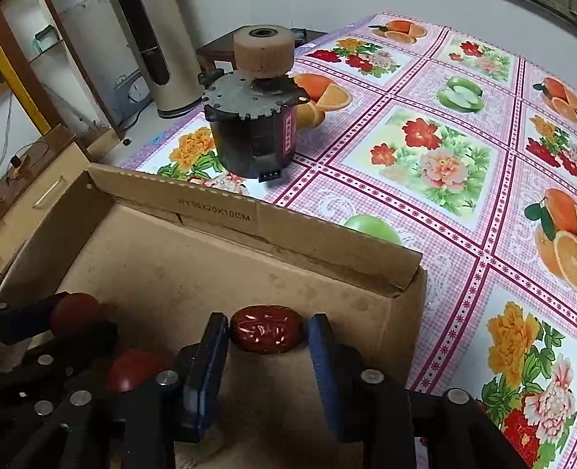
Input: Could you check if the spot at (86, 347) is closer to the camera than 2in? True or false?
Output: false
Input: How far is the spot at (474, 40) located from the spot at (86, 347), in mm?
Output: 542mm
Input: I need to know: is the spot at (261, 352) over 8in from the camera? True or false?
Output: false
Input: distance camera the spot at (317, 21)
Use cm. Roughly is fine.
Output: 110cm
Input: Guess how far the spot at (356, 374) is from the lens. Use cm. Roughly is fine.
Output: 8cm
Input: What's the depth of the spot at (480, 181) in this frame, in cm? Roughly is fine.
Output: 18cm
